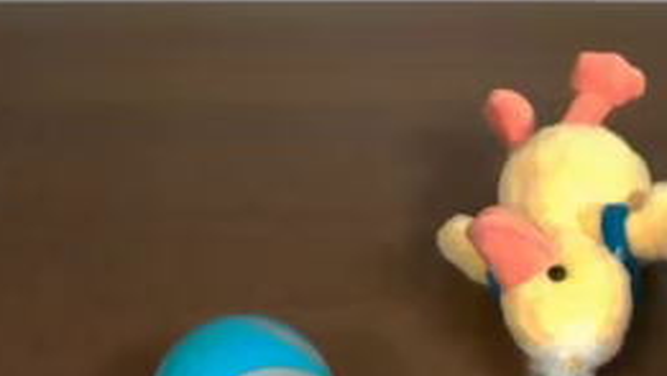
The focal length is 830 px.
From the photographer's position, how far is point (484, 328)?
34.1cm

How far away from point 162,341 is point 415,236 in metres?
0.124

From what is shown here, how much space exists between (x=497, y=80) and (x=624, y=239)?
217mm

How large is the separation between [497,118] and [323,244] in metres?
0.101

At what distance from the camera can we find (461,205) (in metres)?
0.409

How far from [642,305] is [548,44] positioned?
25.1cm

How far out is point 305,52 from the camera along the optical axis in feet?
1.797

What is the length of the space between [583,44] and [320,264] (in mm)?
281

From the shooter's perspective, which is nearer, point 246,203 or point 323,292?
point 323,292

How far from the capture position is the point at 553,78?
20.23 inches

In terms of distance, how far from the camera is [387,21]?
0.585m

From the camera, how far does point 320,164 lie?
44.0 centimetres

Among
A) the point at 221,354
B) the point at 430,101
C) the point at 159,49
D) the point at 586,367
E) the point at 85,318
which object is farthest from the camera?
the point at 159,49

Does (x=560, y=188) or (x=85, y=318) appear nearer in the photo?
(x=560, y=188)

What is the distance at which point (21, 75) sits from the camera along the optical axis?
0.525 m

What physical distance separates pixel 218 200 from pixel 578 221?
180 millimetres

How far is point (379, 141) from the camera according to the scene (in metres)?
0.456

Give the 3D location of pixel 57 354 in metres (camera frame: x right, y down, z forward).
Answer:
(-0.106, 0.064, 0.336)

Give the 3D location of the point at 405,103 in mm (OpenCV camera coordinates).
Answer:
(43, -50, 489)

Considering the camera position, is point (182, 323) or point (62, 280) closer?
point (182, 323)

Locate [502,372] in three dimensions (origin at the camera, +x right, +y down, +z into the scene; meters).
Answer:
(0.066, 0.071, 0.323)

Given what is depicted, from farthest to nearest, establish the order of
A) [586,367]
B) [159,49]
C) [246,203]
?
[159,49] → [246,203] → [586,367]

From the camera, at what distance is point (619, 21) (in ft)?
1.911
